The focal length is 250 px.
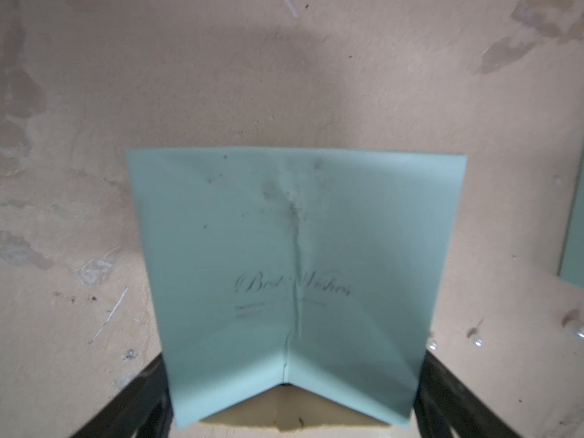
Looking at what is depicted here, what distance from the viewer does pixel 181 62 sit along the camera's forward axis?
0.372 feet

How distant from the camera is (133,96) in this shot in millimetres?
114

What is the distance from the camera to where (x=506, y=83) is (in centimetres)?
13.6

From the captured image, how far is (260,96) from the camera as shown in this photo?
121 mm

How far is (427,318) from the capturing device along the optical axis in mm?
82

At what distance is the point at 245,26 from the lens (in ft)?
0.371

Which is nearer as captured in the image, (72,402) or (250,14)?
(250,14)

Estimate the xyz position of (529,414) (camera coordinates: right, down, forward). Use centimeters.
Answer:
(19.8, 15.2, 20.6)

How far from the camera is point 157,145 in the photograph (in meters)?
0.121

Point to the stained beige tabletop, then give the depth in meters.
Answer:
[70, 152], 0.116 meters

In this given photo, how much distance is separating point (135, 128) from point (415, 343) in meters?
0.147

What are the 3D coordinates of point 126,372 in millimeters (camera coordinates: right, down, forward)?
(-97, 84, 148)

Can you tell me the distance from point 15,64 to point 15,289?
102 mm

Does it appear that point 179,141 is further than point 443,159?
Yes

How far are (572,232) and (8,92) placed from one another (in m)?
0.329

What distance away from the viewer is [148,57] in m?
0.111

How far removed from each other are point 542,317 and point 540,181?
3.92 inches

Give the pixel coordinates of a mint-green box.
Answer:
(297, 246)

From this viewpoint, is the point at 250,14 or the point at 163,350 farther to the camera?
the point at 250,14
